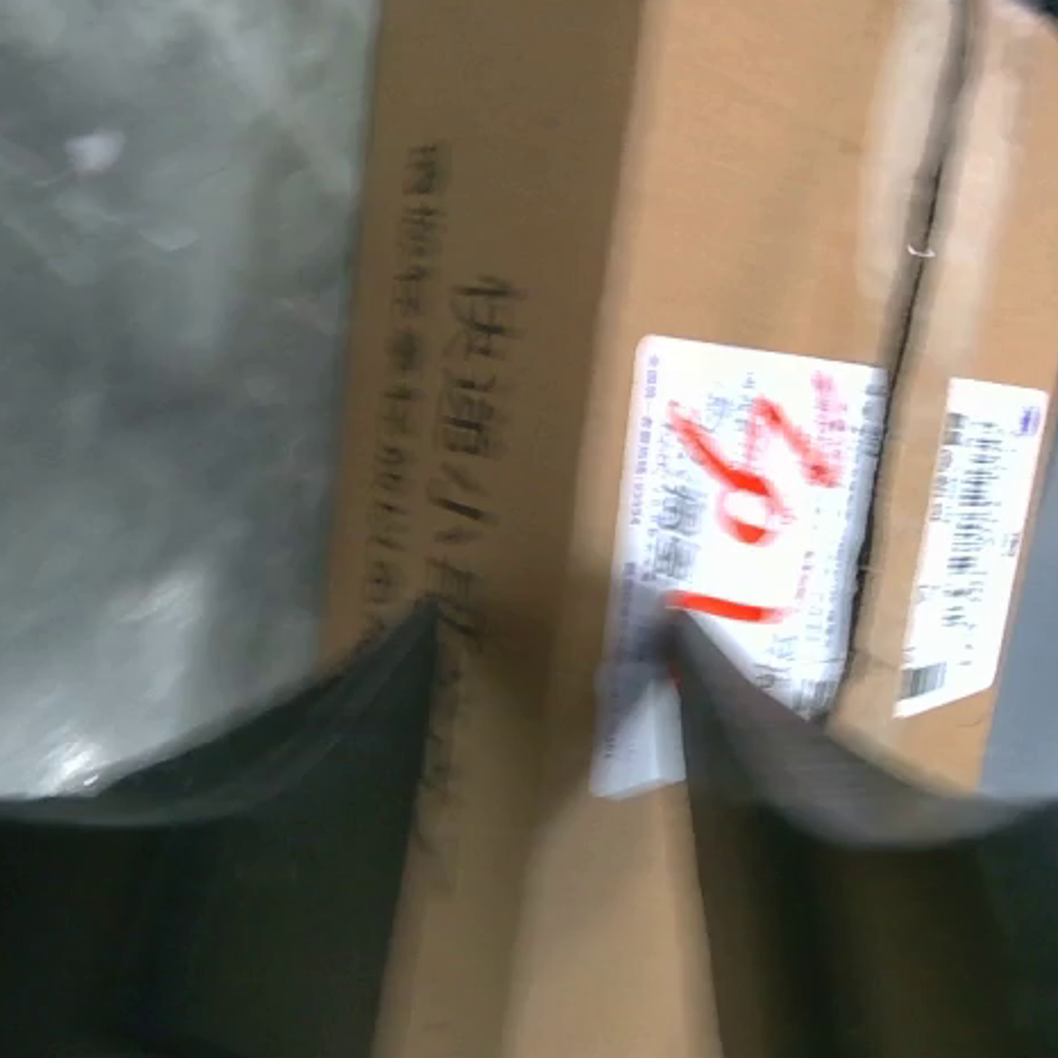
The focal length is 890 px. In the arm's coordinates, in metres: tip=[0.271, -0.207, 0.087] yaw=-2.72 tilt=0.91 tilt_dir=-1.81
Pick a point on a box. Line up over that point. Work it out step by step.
Box: pixel (650, 180)
Where the gripper would land: (554, 626)
Gap right in the image ≈ 0.006 m
Gap up in the image ≈ 0.070 m
Image right, in the arm's axes = (cos(yaw), sin(yaw)) = (cos(-2.72), sin(-2.72)) = (-0.912, -0.409)
Image up, in the arm's axes = (-sin(yaw), cos(yaw)) = (0.409, -0.912)
Move = gap right · image right + gap up · image up = 0.006 · (-0.912, -0.409) + 0.070 · (0.409, -0.912) = (0.023, -0.066) m
New position = tip + move = (0.271, -0.207) + (0.023, -0.066) = (0.294, -0.273) m
Length of the move = √(0.023² + (-0.066)²) = 0.070 m
Lined up to begin with (within 0.02 m)? 0.070 ≥ 0.02, so no
